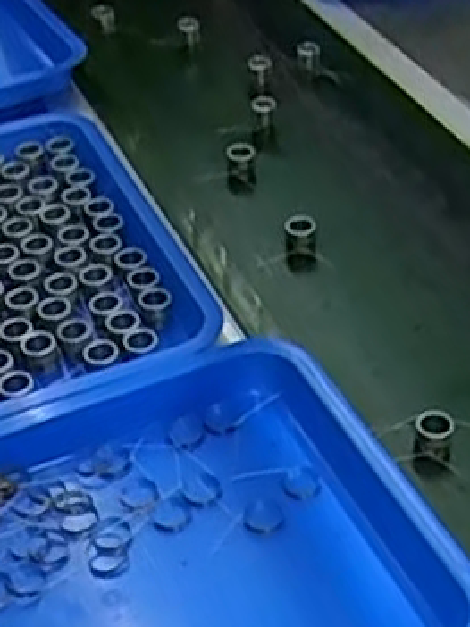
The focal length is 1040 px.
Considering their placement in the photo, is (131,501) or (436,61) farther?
(436,61)

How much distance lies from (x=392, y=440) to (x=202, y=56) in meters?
0.566

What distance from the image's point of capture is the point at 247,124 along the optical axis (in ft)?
3.309

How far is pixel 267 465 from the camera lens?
2.256 feet

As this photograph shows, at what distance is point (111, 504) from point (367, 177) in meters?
0.434

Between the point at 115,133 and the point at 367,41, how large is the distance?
31.5 cm

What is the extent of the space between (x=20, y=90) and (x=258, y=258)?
0.327 m

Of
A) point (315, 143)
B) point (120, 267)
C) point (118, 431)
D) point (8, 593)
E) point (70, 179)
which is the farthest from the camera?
point (315, 143)

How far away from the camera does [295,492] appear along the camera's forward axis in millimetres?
660

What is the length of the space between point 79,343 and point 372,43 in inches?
22.10

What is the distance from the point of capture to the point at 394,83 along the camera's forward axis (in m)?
1.090

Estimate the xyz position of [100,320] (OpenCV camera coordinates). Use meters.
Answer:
(-0.098, 0.006, 0.768)

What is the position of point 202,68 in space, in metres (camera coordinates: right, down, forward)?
(-0.033, -0.246, 1.115)

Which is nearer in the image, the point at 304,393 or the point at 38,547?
the point at 38,547

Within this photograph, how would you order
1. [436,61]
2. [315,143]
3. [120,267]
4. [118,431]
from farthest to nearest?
[436,61], [315,143], [120,267], [118,431]

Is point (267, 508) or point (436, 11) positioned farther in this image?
point (436, 11)

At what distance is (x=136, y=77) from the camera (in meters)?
1.104

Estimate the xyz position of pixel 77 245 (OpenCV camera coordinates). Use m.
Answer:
(-0.125, -0.052, 0.846)

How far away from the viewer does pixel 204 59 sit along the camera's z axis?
1124 millimetres

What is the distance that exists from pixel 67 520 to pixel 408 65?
680 mm

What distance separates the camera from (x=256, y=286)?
84.6 centimetres

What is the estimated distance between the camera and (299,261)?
868 mm

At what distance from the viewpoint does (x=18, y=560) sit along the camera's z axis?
62.9 cm
